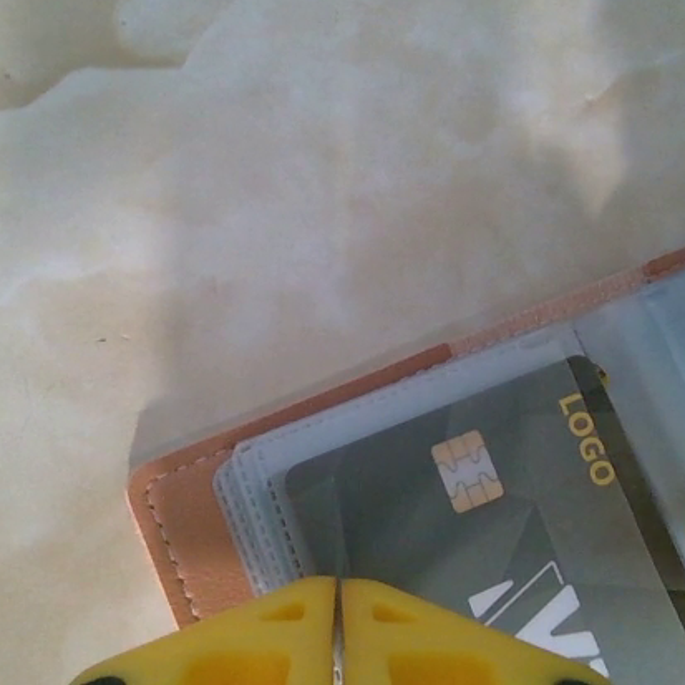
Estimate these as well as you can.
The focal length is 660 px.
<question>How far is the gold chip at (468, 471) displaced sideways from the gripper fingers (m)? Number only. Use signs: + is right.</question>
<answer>0.020</answer>
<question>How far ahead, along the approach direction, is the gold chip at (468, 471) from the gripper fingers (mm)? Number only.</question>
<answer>15</answer>
